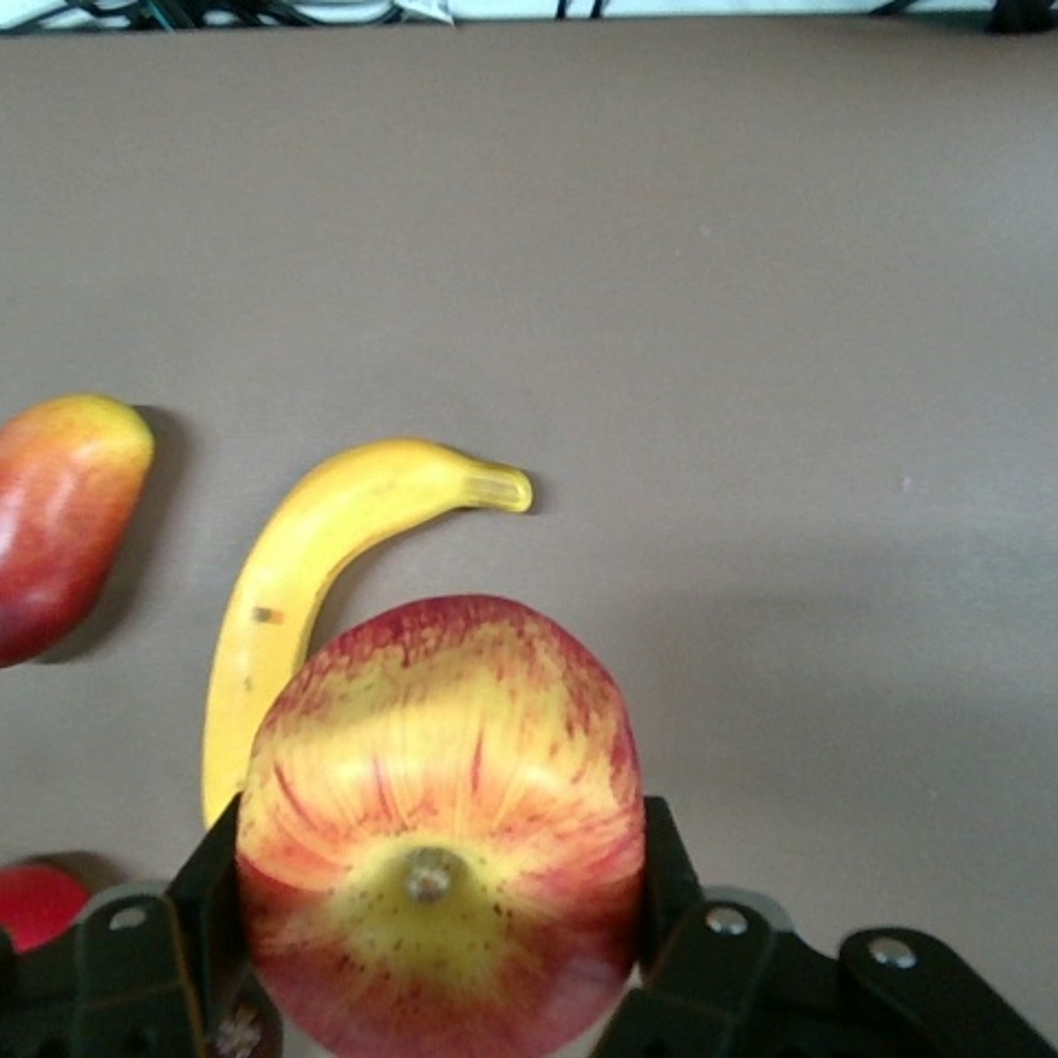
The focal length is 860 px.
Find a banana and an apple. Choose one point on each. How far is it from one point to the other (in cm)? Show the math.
Banana: at (375, 490), depth ≈ 31.7 cm
Apple: at (439, 825), depth ≈ 11.7 cm
Offset in the image plane ≈ 6.9 cm
Depth offset = 31.7 - 11.7 = 20.0 cm
Distance = √(offset in the image plane² + depth offset²) = √(6.9² + 20.0²) = 21.2 cm
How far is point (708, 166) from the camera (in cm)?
34.5
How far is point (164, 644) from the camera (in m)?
0.359
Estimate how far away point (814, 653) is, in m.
0.335
